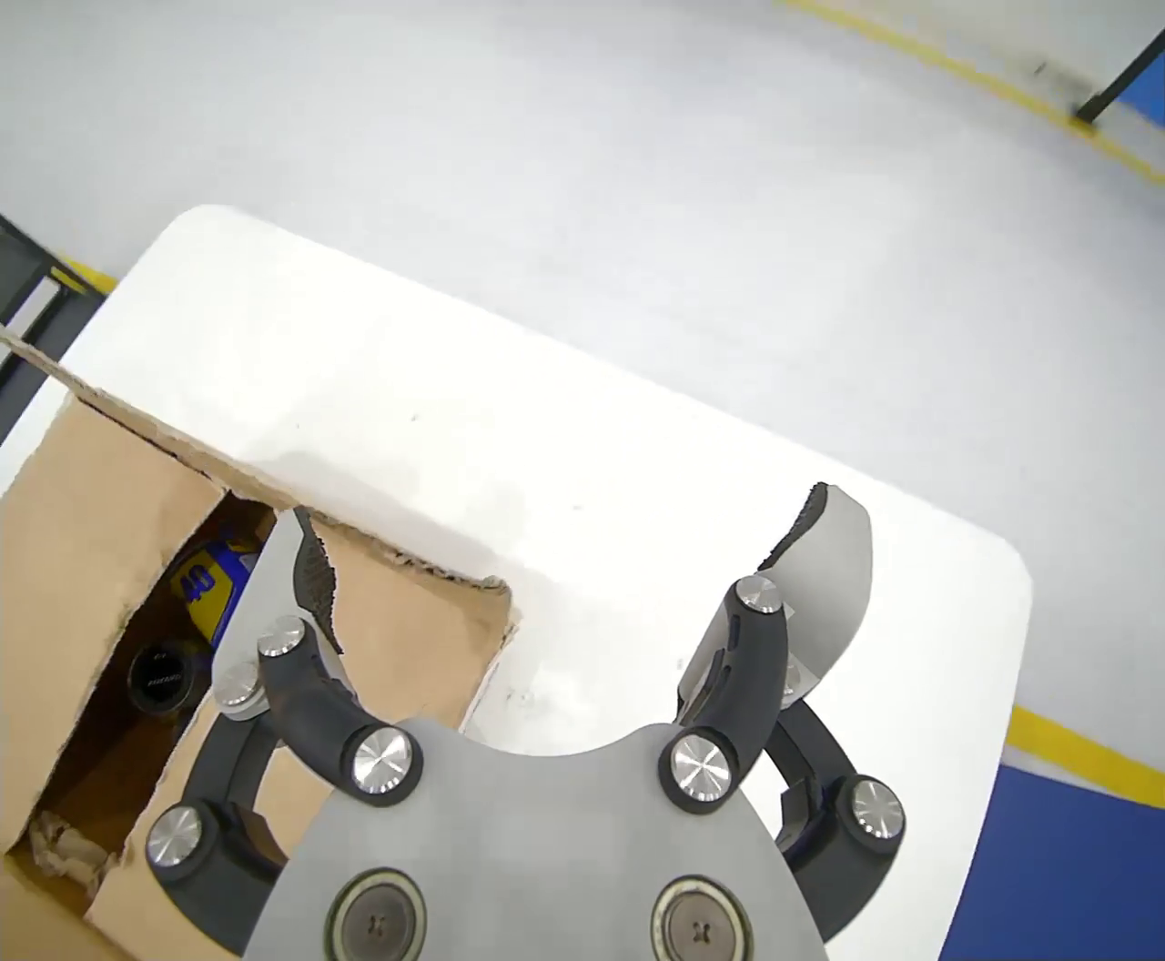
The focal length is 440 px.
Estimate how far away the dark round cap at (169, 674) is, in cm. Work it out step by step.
True span ≈ 5.2 cm
Edge pixels: (169, 639), (169, 716)
Span in pixels = 716 - 639 = 77 px
Distance = focal length × true span / span in pixels = 440 × 5.2 / 77 = 29.7 cm
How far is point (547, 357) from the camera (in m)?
0.438
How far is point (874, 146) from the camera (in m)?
1.411
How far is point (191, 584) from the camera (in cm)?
32.0
